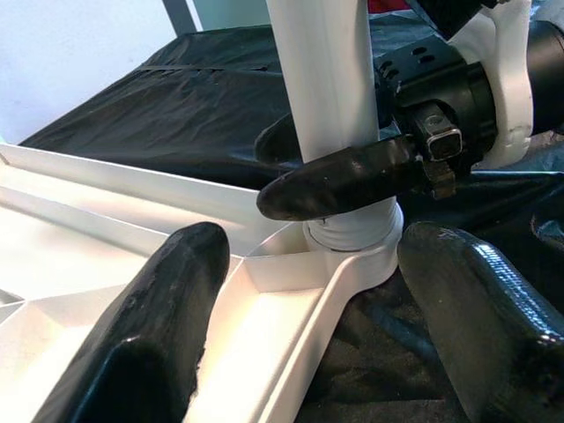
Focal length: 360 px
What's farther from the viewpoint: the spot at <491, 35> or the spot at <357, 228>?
The spot at <357, 228>.

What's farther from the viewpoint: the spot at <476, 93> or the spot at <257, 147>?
The spot at <257, 147>.

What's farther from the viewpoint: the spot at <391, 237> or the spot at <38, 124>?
The spot at <38, 124>.

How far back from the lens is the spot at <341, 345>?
0.185m.

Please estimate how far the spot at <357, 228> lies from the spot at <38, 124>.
0.500m.

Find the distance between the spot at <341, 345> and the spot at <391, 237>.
0.062m.

